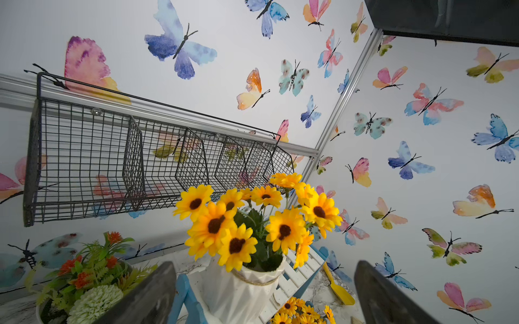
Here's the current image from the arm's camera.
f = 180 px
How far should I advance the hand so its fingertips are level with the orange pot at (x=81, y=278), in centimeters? 12.2 centimeters
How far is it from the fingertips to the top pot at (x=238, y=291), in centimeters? 13.2 centimeters
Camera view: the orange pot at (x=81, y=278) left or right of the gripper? Left
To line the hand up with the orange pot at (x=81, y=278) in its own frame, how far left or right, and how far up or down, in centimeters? Left: 29.1 centimeters / down: 19.6 centimeters
